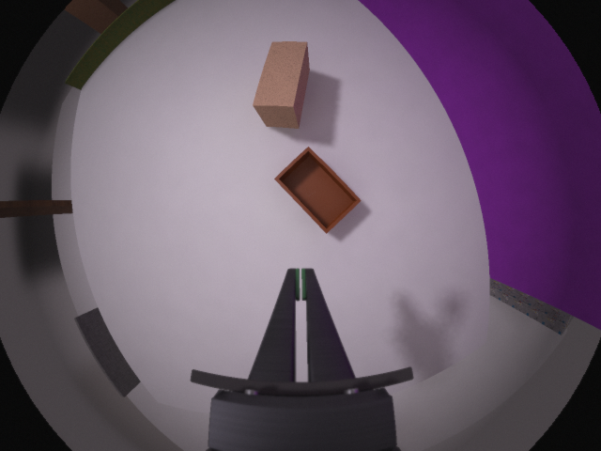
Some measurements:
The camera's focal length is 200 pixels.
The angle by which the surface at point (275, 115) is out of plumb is 0 degrees.
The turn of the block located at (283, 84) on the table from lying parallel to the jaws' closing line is 81 degrees.
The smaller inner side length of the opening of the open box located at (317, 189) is 5 centimeters.
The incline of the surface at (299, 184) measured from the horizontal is 0 degrees.
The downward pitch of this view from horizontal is 84 degrees.
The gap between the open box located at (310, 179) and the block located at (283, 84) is 4 centimeters.
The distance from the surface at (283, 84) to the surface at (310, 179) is 14 centimeters.
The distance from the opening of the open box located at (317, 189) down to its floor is 3 centimeters.
